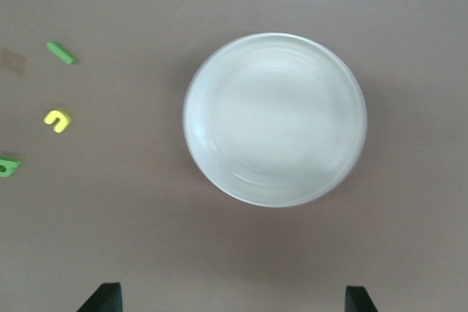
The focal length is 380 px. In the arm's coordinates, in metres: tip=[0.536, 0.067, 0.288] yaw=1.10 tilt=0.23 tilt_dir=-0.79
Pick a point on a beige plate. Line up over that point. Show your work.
Beige plate: pixel (275, 119)
Spot straight below the gripper: (267, 125)
Offset right in the image ≈ 0.009 m
Offset up in the image ≈ 0.007 m
Image right, in the arm's axes = (cos(yaw), sin(yaw)) = (cos(1.10), sin(1.10)) = (0.454, 0.891)
Image up, in the arm's axes = (-sin(yaw), cos(yaw)) = (-0.891, 0.454)
Move = offset right · image right + offset up · image up = 0.009 · (0.454, 0.891) + 0.007 · (-0.891, 0.454) = (-0.002, 0.011) m
Goal = tip + move = (0.536, 0.067) + (-0.002, 0.011) = (0.534, 0.078) m
Length of the move = √((-0.002)² + 0.011²) = 0.011 m
Already lined up (within 0.02 m)? 0.011 < 0.02, so yes
